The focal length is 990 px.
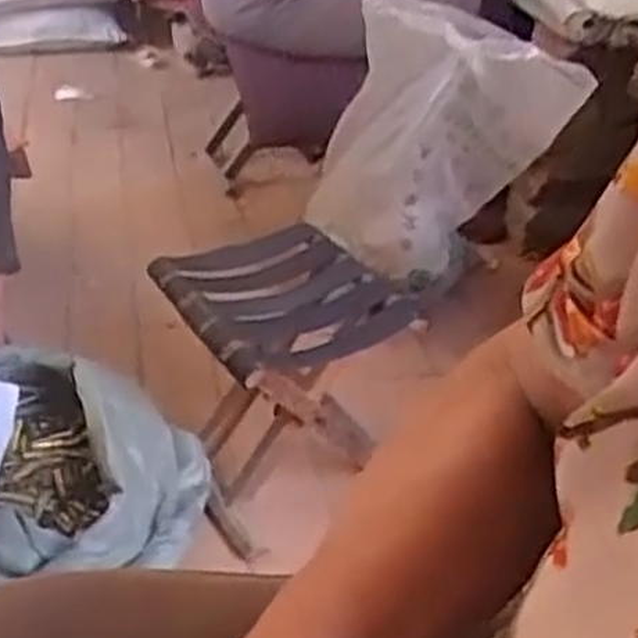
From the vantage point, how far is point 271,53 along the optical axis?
6.222ft

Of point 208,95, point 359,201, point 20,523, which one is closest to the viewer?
point 20,523

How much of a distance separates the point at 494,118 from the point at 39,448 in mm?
760

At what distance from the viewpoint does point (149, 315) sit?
5.935 feet

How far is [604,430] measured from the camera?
0.26 meters

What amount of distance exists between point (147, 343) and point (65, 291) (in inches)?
6.96

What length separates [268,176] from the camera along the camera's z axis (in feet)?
7.00

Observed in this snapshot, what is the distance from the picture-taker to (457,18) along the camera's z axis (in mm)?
1408

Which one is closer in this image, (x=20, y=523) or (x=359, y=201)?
(x=20, y=523)

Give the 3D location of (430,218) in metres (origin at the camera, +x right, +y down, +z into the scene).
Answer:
(0.167, -0.150, 1.503)

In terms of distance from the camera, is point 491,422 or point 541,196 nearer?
point 491,422

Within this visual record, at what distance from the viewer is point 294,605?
0.30 metres

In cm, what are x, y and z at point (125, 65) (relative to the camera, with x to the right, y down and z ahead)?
(-55.5, -72.4, 285.8)

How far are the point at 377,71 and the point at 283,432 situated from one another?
0.60m

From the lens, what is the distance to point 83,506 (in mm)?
1180

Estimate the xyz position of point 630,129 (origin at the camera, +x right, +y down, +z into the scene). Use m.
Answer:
(0.541, -0.328, 1.763)

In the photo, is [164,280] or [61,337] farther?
[61,337]

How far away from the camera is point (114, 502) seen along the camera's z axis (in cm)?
109.9

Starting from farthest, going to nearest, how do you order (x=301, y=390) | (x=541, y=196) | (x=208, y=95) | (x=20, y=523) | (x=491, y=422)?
(x=208, y=95)
(x=541, y=196)
(x=301, y=390)
(x=20, y=523)
(x=491, y=422)

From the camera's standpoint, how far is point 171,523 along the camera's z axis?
1.21 meters

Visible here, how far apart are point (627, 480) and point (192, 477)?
105.6 cm

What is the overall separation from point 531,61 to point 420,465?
107.0 cm

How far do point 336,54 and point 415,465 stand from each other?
172.8cm
